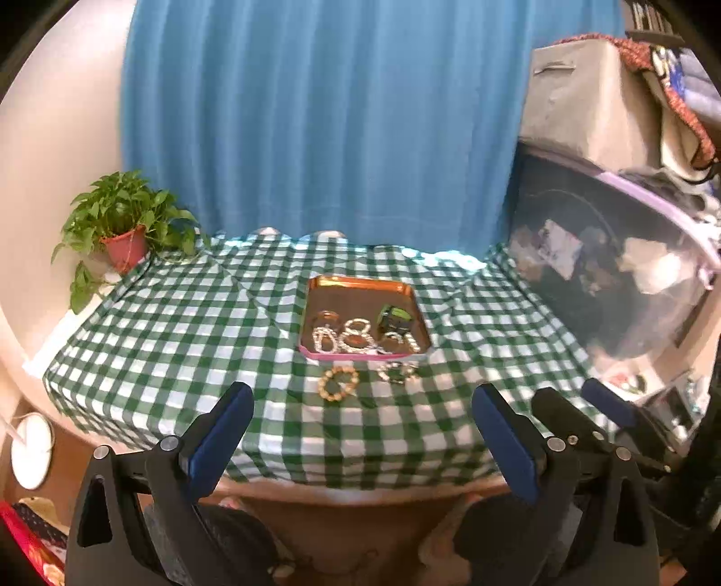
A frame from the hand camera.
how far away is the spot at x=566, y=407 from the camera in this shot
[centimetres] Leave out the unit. 10.8
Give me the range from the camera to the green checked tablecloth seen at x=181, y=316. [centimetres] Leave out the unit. 51.4
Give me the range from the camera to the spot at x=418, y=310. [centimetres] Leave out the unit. 61.7
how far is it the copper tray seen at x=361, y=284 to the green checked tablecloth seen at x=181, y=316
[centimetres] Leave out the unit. 43.5
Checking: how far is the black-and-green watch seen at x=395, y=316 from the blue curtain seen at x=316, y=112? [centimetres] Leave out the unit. 58.0
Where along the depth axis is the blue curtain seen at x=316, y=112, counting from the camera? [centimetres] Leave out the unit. 61.5
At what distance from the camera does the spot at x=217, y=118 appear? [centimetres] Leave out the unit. 56.9
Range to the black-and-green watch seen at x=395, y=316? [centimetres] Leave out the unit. 56.3
